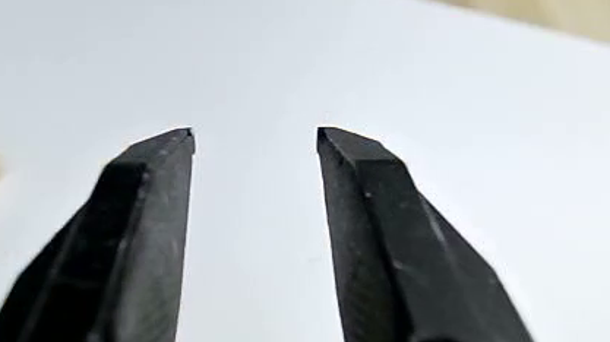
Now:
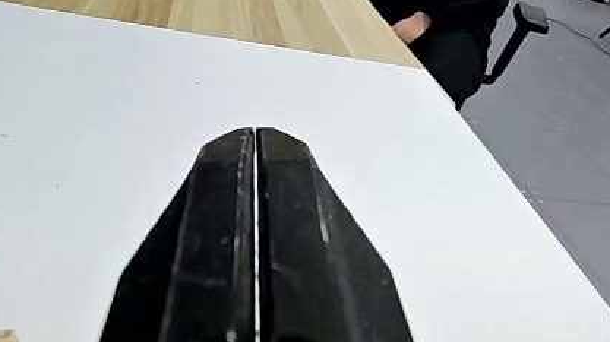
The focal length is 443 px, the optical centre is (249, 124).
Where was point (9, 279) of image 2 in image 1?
hidden
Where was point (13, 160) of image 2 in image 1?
[192, 101]
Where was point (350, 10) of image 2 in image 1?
out of view
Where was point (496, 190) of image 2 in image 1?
out of view
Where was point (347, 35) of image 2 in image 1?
out of view
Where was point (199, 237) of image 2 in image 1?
on the gripper
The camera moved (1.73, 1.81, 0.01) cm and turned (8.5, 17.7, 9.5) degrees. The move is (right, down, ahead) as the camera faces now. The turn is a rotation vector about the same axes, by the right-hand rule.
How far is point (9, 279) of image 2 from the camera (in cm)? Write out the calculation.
In image 1: hidden, so can't triangulate
Depth ≈ 19.4 cm
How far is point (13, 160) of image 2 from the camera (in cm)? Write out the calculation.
In image 1: (192, 101)
Lens distortion: small
Corrected for the turn = (192, 101) rotated by (-8.5, -17.7, -9.5) degrees = (44, 191)
Disparity in x = 44 - 13 = 31 px
Pixels from centre = 44 - 249 = -205 px
Depth = (focal length × move right - pixels from centre × move ahead) / disparity = (443 × 1.73 - (-205) × 0.01) / 31 = (766.39 - (-2.05)) / 31 = 768.44 / 31 = 24.8 cm
